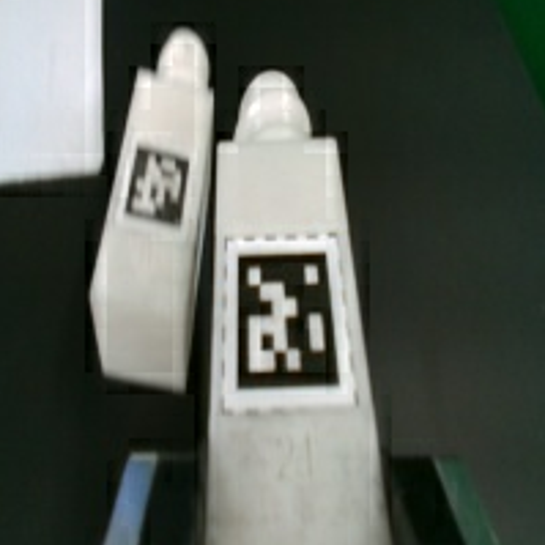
**Question:** What's the camera depth reading for the surface at column 50, row 102?
**Answer:** ~7.8 in

**Question:** What is the distance between the camera and the surface at column 108, row 162?
**Answer:** ~7.6 in

**Question:** Any idea how far the surface at column 406, row 162 is from the surface at column 466, row 316?
**Answer:** ~2.1 in

**Question:** In the actual world, the surface at column 409, row 236 is how far from the surface at column 108, row 162?
**Answer:** ~5.6 in

**Question:** Distance from camera: which is greater, the surface at column 80, row 354 or the surface at column 406, row 162?
**Answer:** the surface at column 406, row 162

**Question:** Distance of the surface at column 409, row 236 from the lens?
**Answer:** ~8.2 in

**Question:** Could you work out the distance between the surface at column 80, row 354 and the surface at column 403, row 343?
**Answer:** ~5.1 in

**Question:** From the camera's point of view, is the surface at column 403, row 343 more than 3 in away?
**Answer:** yes

